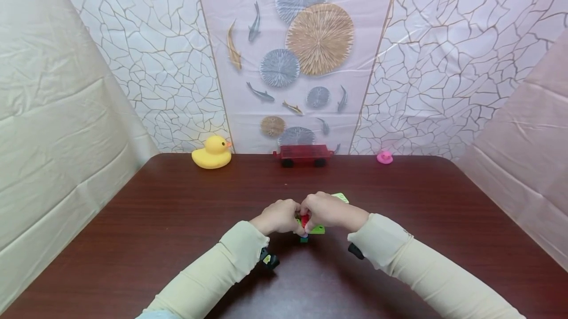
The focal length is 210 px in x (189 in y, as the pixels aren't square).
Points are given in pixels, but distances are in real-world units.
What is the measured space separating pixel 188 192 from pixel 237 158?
200mm

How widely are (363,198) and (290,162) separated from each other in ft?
0.785

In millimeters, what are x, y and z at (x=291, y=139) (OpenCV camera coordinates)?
(39, -70, 694)

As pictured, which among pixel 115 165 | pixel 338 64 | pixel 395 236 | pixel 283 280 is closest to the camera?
pixel 395 236

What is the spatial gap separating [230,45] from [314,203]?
1.460 feet

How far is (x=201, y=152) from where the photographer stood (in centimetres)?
67.7

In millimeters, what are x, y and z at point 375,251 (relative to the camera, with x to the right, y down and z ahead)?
(137, 146, 303)

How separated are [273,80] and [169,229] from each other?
477mm

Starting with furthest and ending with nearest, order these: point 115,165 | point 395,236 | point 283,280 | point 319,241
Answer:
point 115,165
point 319,241
point 283,280
point 395,236

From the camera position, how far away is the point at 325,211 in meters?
0.352

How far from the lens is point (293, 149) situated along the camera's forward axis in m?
0.700

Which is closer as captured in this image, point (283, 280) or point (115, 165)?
point (283, 280)

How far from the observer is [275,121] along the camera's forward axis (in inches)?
25.48

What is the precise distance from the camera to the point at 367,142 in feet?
2.289

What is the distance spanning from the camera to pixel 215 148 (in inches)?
25.90

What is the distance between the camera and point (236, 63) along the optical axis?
1.756 ft

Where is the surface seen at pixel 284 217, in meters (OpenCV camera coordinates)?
(0.010, 0.115, 0.381)

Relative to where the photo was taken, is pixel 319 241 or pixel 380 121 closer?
pixel 319 241

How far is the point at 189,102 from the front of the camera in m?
0.619

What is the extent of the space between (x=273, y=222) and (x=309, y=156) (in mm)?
347

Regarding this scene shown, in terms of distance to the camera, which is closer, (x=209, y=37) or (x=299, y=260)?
(x=299, y=260)

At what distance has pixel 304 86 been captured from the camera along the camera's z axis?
56.2 centimetres

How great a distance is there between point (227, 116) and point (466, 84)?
2.034ft
